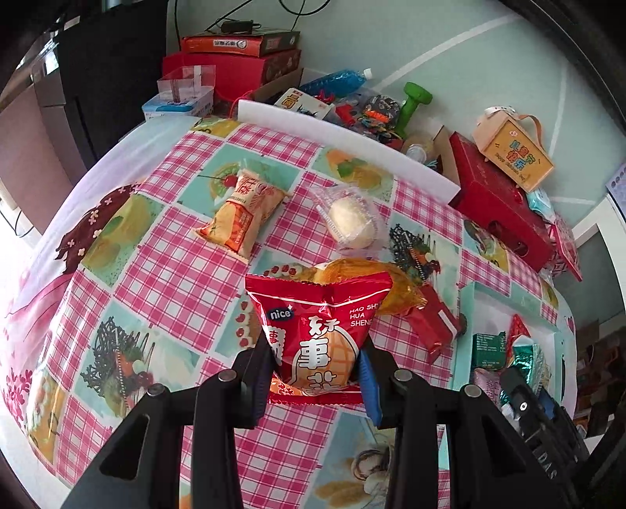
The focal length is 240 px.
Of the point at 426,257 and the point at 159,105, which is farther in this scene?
the point at 159,105

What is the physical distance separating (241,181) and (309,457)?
0.268m

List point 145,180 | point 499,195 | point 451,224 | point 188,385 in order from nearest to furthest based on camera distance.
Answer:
point 188,385, point 145,180, point 451,224, point 499,195

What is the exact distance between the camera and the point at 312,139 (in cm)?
34.5

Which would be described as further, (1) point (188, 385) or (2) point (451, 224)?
(2) point (451, 224)

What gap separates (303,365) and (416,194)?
321mm

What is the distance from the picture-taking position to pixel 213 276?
0.712 ft

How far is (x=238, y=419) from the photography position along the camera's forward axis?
2.42 inches

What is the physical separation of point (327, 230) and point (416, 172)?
0.653 ft

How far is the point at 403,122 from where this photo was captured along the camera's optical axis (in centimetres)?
49.1

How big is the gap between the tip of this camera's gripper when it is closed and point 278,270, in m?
0.114

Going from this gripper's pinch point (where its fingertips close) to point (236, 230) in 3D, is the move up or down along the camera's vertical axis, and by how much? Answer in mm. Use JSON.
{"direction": "up", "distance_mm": 70}

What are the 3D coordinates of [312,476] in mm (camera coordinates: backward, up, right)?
(-153, -181, 1)

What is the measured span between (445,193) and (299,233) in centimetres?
26.8

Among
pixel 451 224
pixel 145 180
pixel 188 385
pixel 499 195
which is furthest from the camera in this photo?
pixel 499 195

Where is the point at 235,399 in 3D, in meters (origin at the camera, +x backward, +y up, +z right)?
(-0.068, -0.042, -0.025)

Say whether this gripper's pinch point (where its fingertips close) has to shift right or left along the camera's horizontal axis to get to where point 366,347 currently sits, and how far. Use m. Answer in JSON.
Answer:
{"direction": "right", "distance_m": 0.023}

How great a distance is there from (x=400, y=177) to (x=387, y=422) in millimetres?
370

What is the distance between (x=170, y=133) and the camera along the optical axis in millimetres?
295

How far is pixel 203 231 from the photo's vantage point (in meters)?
0.213

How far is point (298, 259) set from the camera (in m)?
0.246

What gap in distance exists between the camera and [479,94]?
1.203 feet

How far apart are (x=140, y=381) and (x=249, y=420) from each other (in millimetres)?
174

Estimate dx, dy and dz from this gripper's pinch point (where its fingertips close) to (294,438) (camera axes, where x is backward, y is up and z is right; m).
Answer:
(-0.037, -0.108, -0.015)

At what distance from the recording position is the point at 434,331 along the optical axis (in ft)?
0.706

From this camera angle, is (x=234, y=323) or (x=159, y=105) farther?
(x=159, y=105)

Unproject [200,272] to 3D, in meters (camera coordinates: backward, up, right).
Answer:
(-0.216, -0.003, -0.108)
